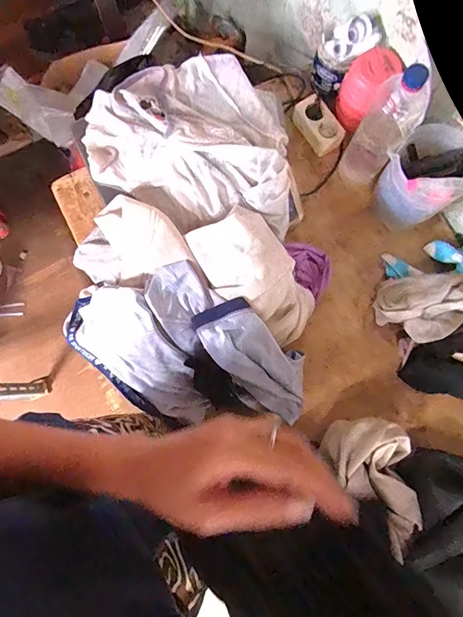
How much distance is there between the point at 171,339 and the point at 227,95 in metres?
0.440

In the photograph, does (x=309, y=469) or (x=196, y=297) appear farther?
(x=196, y=297)

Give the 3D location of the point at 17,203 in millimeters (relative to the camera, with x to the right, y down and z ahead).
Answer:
(-866, -426, 1497)

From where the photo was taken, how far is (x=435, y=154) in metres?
0.614

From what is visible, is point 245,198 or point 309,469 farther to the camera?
point 245,198

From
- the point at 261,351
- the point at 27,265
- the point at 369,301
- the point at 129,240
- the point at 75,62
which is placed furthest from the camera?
the point at 27,265

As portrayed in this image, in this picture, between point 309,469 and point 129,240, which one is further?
point 129,240

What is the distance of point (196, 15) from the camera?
4.511ft

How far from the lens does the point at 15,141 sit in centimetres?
140.0

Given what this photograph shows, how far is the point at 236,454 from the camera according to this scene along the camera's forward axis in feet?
0.738

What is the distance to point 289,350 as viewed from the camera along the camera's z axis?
67.4 centimetres

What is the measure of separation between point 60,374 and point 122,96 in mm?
939

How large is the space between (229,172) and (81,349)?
38.8cm

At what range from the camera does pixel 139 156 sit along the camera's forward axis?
61.3 centimetres

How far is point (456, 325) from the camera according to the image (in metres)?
0.597

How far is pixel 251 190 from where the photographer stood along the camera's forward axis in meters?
0.595

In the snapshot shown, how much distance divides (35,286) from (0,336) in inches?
8.08

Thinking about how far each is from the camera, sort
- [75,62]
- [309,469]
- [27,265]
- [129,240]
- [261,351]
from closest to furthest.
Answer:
[309,469] → [261,351] → [129,240] → [75,62] → [27,265]

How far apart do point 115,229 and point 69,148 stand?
2.208 ft

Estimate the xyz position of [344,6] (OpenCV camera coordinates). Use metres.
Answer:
(0.216, -0.579, 0.709)

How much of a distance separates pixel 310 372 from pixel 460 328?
25.9cm

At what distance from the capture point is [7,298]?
4.290 ft

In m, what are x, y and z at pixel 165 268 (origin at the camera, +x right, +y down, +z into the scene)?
(-0.104, -0.062, 0.581)
